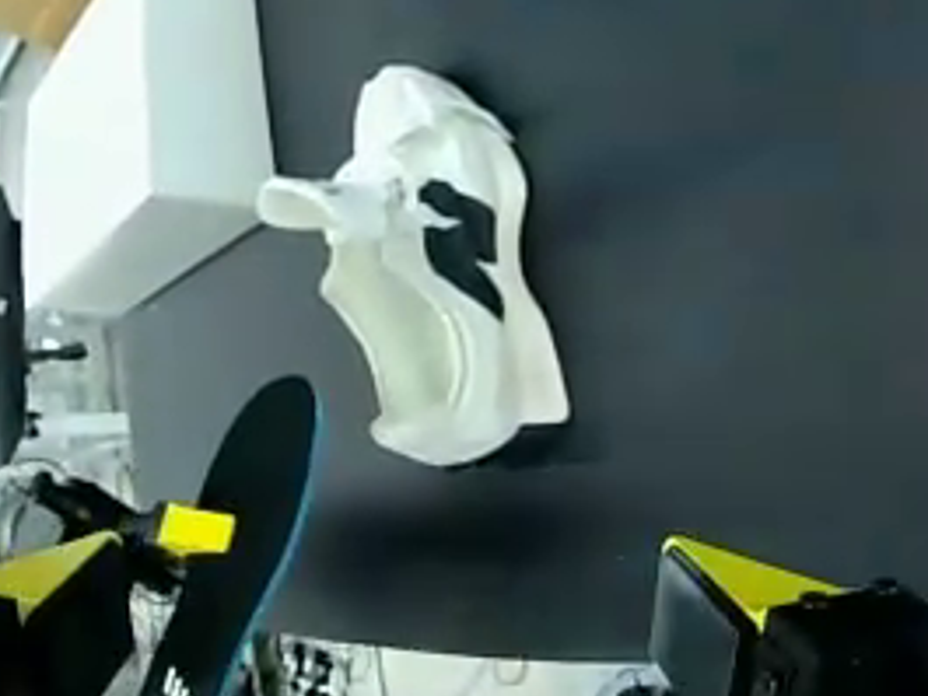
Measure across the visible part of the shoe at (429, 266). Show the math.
True size ~ 13.4 cm
Opposite edges: (338, 313), (519, 221)
Size in the image = sqrt((519 - 338)**2 + (313 - 221)**2) = 203 px
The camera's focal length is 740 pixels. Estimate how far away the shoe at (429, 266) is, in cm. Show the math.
Distance = focal length * true size / size in the image = 740 * 13.4 / 203 = 48.8 cm
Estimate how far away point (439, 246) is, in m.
0.451
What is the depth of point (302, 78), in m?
0.687
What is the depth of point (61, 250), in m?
0.763
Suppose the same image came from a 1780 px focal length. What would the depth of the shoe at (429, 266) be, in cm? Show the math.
Distance = focal length * true size / size in the image = 1780 * 13.4 / 203 = 117.5 cm
